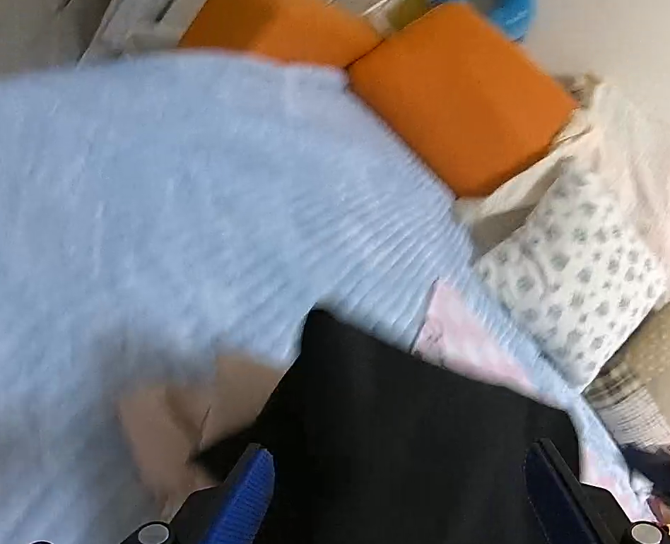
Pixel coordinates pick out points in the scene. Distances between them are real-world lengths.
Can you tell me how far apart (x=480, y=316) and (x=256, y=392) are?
0.557 meters

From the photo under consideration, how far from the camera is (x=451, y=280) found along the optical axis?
2.366 ft

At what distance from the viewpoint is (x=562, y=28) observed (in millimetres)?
1022

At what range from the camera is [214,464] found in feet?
0.627

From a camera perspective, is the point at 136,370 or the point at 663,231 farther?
the point at 663,231

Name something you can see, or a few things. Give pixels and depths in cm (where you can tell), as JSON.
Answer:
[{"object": "patterned pillow", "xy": [576, 275], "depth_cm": 78.0}, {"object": "light blue bedspread", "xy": [39, 246], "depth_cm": 25.8}, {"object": "black garment", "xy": [420, 522]}, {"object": "peach garment", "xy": [166, 430], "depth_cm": 24.7}]

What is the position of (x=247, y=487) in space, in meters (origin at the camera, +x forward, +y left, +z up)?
(0.091, 0.022, -0.049)

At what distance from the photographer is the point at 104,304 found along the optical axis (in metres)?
0.276

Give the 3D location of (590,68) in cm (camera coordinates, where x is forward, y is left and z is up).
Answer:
(103.1, -71.4, 63.9)

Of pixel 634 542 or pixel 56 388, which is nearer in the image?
pixel 634 542

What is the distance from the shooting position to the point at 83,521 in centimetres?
18.2

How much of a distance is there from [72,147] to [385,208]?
1.577 ft

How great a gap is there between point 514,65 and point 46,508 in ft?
3.662

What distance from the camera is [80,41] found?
1.010 m

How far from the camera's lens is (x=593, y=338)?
79.8 cm

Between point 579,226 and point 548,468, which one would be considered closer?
point 548,468

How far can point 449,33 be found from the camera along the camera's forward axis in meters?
0.915

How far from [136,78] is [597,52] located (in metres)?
1.216
